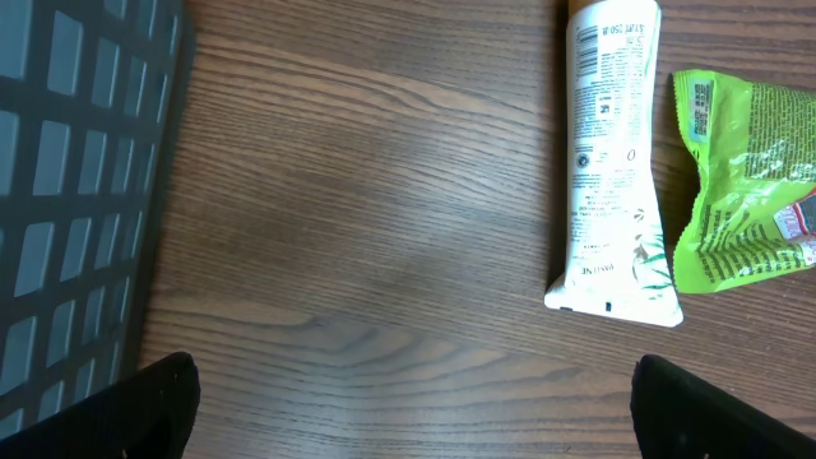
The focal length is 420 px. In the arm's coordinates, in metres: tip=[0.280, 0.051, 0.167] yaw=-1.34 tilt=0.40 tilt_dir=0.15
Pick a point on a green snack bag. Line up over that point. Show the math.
Green snack bag: pixel (746, 242)
Where the gripper would land: (400, 266)
Error right in the image ≈ 0.216 m
Error up in the image ≈ 0.019 m
Image right, in the arm's axes = (cos(yaw), sin(yaw)) = (cos(-1.34), sin(-1.34)) = (0.229, -0.973)
Image up, in the arm's axes = (-sin(yaw), cos(yaw)) = (0.973, 0.229)
Move = error right * image right + error up * image up = 0.216 * (0.229, -0.973) + 0.019 * (0.973, 0.229) = (0.068, -0.206) m
Goal = tip + move = (0.280, 0.051) + (0.068, -0.206) = (0.348, -0.155) m
Length of the move = sqrt(0.068^2 + (-0.206)^2) = 0.217 m
Lined up already (within 0.02 m)? 0.217 >= 0.02, so no
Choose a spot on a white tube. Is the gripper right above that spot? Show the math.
White tube: pixel (613, 284)
Where the gripper would land: (400, 266)
Error right in the image ≈ 0.124 m
Error up in the image ≈ -0.005 m
Image right, in the arm's axes = (cos(yaw), sin(yaw)) = (cos(-1.34), sin(-1.34)) = (0.229, -0.973)
Image up, in the arm's axes = (-sin(yaw), cos(yaw)) = (0.973, 0.229)
Move = error right * image right + error up * image up = 0.124 * (0.229, -0.973) + (-0.005) * (0.973, 0.229) = (0.024, -0.122) m
Goal = tip + move = (0.280, 0.051) + (0.024, -0.122) = (0.304, -0.071) m
Length of the move = sqrt(0.024^2 + (-0.122)^2) = 0.124 m
Lined up (within 0.02 m)? 0.124 >= 0.02, so no
